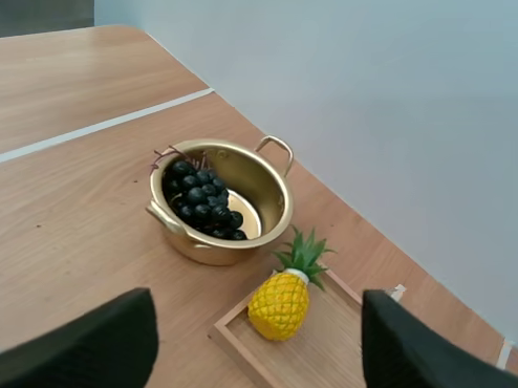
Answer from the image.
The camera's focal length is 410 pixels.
Grasp planning: width of the pot at (261, 195) (cm)? Return JSON. Answer: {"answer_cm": 16.2}
what's the real distance the pot at (261, 195) to the toy pineapple at (279, 305)
Answer in cm. Return JSON. Answer: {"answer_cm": 18.3}
the pot at (261, 195) vs the toy pineapple at (279, 305), which is further away
Return JSON. Answer: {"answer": "pot"}
